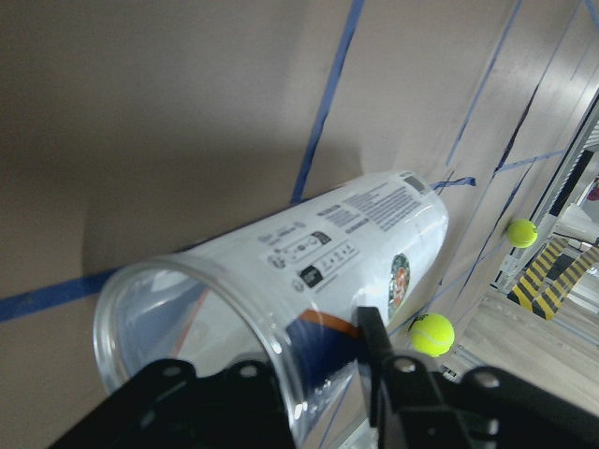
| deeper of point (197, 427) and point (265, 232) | point (265, 232) |
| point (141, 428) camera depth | 8.9 centimetres |
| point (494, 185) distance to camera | 68.7 centimetres |
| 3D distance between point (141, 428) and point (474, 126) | 44.7 centimetres |
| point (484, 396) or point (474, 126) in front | point (484, 396) |
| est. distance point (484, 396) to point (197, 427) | 6.4 centimetres |
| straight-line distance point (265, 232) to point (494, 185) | 61.4 centimetres |
